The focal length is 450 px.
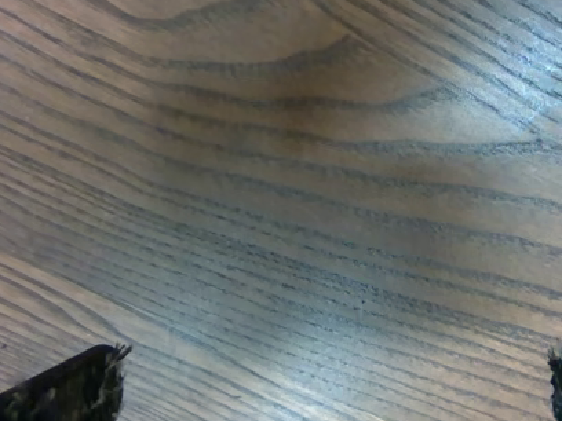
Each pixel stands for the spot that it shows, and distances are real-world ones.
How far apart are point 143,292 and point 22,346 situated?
6.0 centimetres

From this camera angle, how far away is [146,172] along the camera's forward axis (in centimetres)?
15.6

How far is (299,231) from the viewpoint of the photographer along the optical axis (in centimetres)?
15.2

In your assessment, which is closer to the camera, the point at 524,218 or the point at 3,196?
the point at 524,218

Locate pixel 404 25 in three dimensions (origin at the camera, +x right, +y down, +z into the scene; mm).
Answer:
(35, -53, 125)

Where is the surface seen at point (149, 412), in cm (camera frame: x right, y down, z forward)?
(-5.3, 8.3, 19.1)

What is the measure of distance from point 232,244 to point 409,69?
3.21 inches

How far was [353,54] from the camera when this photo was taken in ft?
0.426

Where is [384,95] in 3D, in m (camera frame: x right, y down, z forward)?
(0.031, -0.035, 0.132)

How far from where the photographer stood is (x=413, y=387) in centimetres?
16.3

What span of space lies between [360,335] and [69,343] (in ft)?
0.374

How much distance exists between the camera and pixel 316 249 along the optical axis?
0.500ft

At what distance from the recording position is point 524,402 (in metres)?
0.156

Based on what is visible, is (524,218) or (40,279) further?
(40,279)

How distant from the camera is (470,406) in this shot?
0.528 ft

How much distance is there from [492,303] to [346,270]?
0.171ft

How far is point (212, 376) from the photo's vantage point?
17.9 centimetres

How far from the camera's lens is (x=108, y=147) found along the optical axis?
156 mm

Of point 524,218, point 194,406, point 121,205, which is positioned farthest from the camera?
point 194,406

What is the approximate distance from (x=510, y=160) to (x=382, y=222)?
4.4 centimetres

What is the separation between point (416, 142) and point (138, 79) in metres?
0.088

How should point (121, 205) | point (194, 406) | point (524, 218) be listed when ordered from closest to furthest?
1. point (524, 218)
2. point (121, 205)
3. point (194, 406)

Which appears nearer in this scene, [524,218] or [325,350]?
[524,218]
